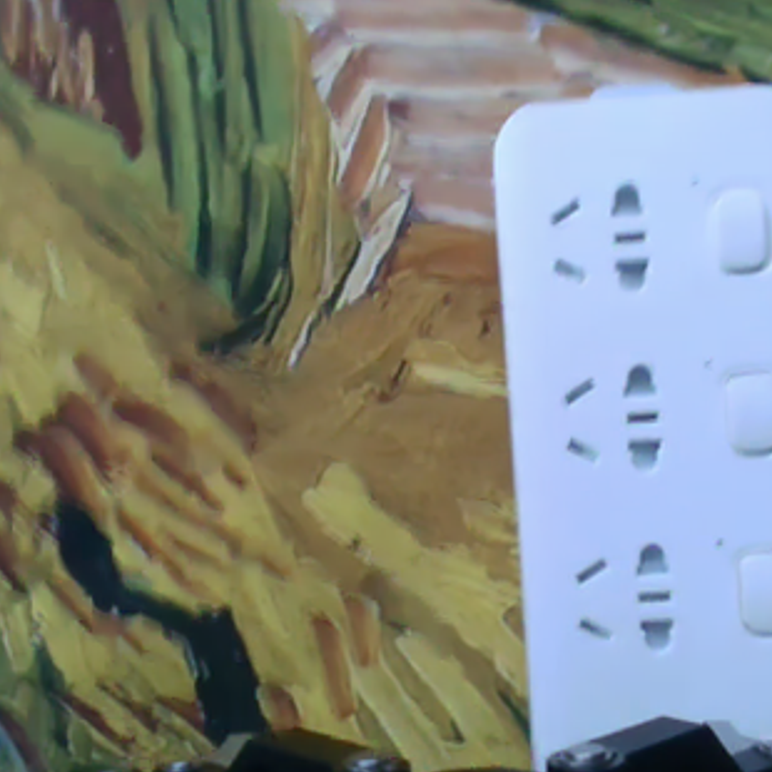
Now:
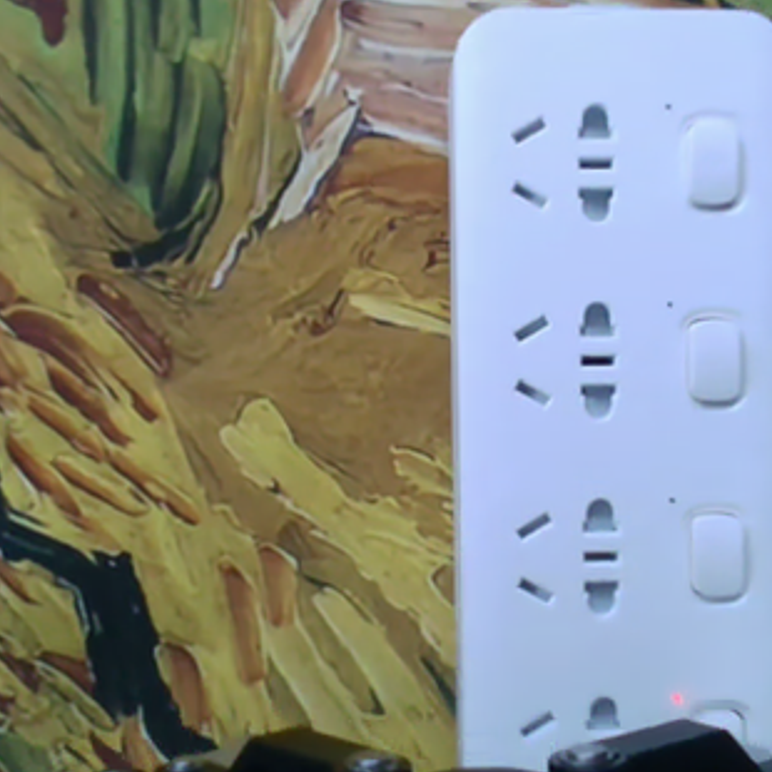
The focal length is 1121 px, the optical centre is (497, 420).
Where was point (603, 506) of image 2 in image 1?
[655, 551]
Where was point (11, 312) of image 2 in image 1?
[113, 399]
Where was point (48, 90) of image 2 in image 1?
[131, 202]
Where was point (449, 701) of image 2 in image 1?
[524, 729]
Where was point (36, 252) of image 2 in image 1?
[131, 346]
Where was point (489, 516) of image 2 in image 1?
[549, 564]
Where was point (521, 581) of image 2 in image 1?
[582, 622]
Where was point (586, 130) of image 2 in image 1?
[619, 208]
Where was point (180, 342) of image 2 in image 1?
[262, 416]
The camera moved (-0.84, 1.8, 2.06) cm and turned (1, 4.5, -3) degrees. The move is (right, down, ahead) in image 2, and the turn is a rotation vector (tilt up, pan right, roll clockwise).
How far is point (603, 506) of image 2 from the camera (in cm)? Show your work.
Same point in image 1: (655, 551)
Lens distortion: small
Without the rotation = (655, 551) rotated by (-1, -4.5, 3) degrees = (559, 576)
Shift in y = 576 - 506 = 70 px
Pixels from centre = 576 - 420 = 156 px
Depth = (focal length * move down - pixels from centre * move ahead) / shift = (1121 * 1.8 - 156 * 2.06) / 70 = (2017.8 - 321.36) / 70 = 1696.44 / 70 = 24.2 cm
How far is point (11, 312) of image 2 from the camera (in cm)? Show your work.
Same point in image 1: (113, 399)
Lens distortion: small
Without the rotation = (113, 399) rotated by (-1, -4.5, 3) degrees = (13, 395)
Shift in y = 395 - 312 = 83 px
Pixels from centre = 395 - 420 = -25 px
Depth = (focal length * move down - pixels from centre * move ahead) / shift = (1121 * 1.8 - (-25) * 2.06) / 83 = (2017.8 - (-51.5)) / 83 = 2069.3 / 83 = 24.9 cm
